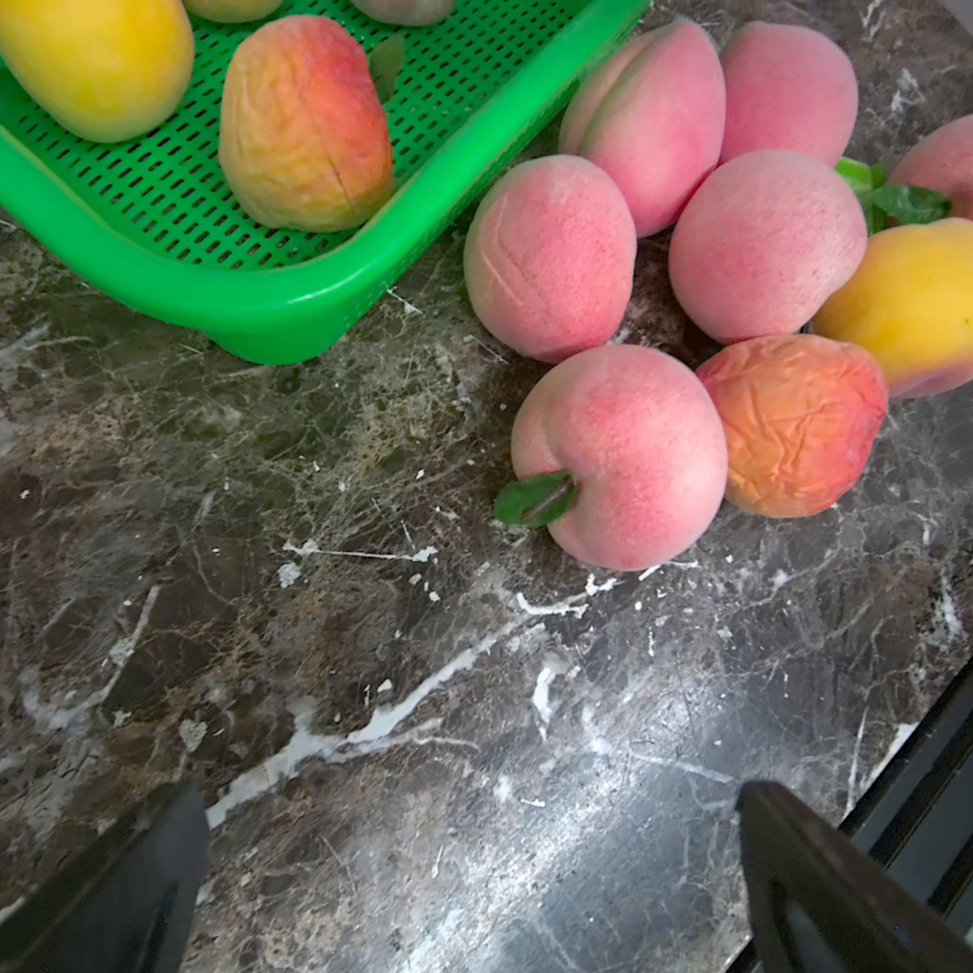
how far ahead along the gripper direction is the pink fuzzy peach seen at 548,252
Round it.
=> About 17 cm
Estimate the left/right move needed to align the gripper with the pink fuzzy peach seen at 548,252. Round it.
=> Right by 3 cm
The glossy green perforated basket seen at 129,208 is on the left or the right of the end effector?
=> Left
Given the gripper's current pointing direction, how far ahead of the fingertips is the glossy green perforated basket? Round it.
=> About 22 cm
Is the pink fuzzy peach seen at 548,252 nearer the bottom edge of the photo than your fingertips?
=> No
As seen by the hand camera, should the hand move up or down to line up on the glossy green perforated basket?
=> Up
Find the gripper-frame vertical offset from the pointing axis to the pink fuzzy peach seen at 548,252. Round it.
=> Up by 7 cm
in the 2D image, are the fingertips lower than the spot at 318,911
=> No
